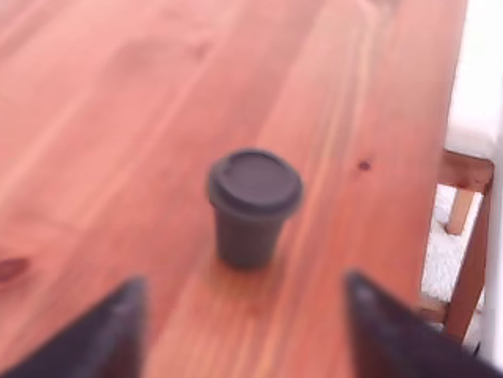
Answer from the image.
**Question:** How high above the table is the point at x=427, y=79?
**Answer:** around 0.0 cm

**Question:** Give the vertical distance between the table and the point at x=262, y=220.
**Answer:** around 3.8 cm

